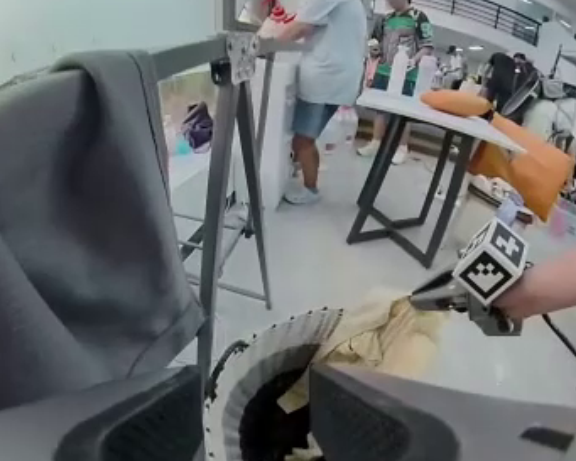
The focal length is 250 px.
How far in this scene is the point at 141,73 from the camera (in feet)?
0.378

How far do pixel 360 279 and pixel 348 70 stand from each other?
1.074m

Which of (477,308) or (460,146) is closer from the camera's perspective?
(477,308)

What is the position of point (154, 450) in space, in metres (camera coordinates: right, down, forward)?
(-0.040, 0.070, 0.057)

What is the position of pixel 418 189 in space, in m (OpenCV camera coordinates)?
(1.142, -0.358, 2.154)

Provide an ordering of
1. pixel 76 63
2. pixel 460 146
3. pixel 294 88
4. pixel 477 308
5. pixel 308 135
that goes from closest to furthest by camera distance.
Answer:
pixel 76 63 < pixel 477 308 < pixel 460 146 < pixel 294 88 < pixel 308 135

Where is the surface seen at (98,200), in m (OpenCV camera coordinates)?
(-0.104, -0.018, 0.118)

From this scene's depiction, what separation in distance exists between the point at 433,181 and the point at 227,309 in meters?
1.389

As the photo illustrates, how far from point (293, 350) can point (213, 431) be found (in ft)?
0.999

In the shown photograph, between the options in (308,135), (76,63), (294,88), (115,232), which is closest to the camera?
(76,63)

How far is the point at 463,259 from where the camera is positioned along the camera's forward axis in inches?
12.39

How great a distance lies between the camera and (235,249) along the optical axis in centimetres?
129.0

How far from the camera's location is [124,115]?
109 millimetres

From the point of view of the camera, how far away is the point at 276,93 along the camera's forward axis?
1.185 meters

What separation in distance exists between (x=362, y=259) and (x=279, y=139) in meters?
0.768

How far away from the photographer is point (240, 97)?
0.300 metres

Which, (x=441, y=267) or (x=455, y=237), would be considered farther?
(x=455, y=237)

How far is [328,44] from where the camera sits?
113.1 centimetres

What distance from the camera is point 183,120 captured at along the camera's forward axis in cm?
136.3

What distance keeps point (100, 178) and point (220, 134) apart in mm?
185

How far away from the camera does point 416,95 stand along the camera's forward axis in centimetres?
121.3

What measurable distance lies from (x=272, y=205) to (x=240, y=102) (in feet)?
4.188
